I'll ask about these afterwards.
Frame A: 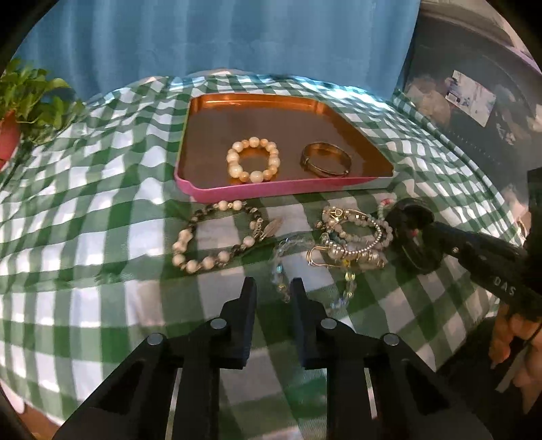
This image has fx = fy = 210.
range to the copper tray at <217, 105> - 31.2 cm
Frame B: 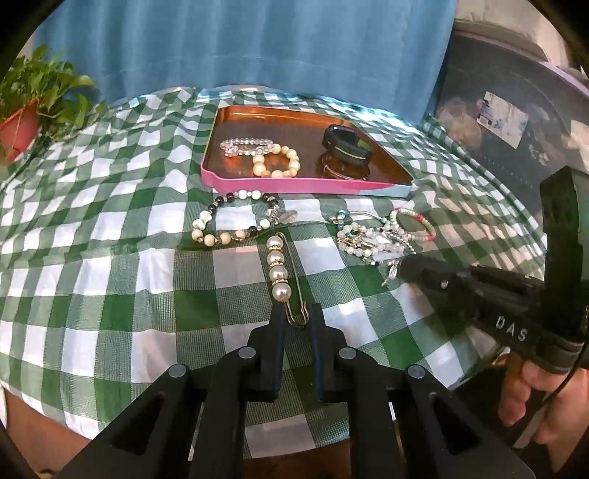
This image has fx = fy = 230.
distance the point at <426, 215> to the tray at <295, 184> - 15.6 cm
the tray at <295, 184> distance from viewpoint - 20.4 cm
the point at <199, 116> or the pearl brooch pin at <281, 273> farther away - the point at <199, 116>
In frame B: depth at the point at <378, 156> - 31.5 cm
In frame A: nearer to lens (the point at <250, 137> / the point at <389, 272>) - the point at <389, 272>
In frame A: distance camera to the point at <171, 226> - 14.9 cm
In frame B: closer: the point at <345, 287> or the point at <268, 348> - the point at <268, 348>
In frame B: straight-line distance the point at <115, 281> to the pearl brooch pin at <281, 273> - 11.6 cm
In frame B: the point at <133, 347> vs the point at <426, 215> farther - the point at <426, 215>
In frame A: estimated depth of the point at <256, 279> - 13.8 cm
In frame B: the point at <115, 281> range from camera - 11.8 cm
